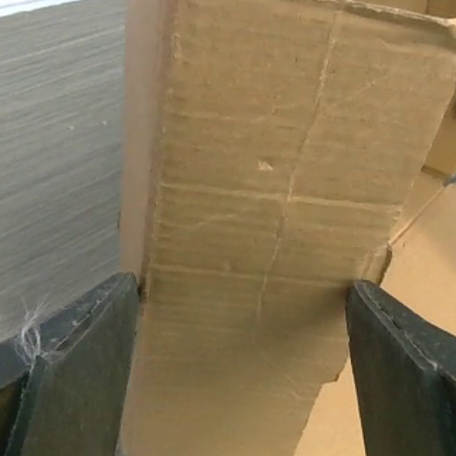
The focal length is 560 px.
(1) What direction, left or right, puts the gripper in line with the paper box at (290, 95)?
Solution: Right
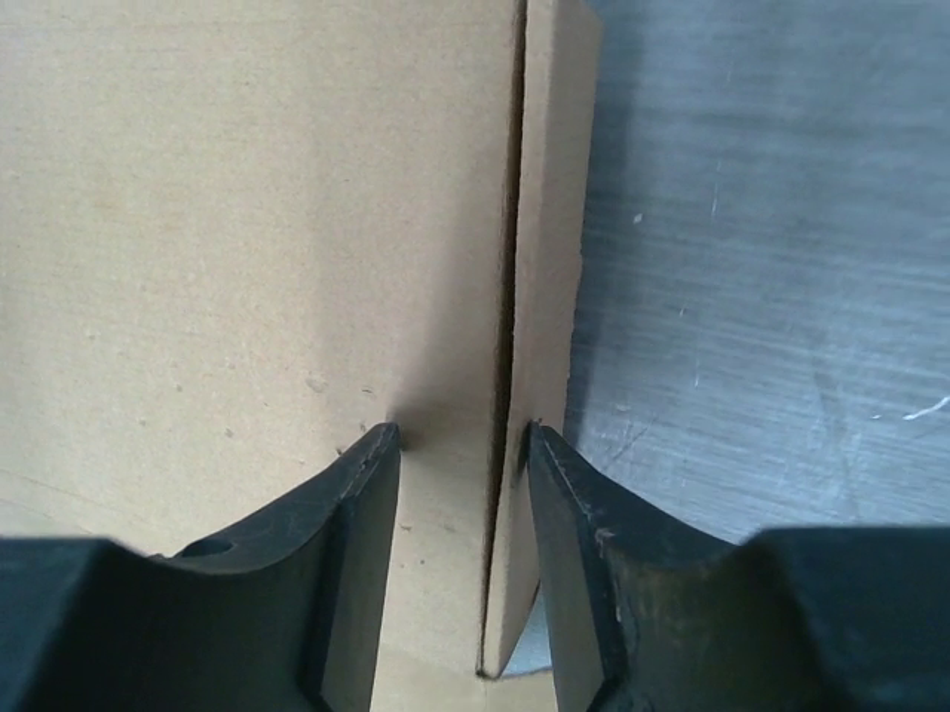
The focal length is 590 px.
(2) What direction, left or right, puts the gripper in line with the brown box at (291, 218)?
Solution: Left
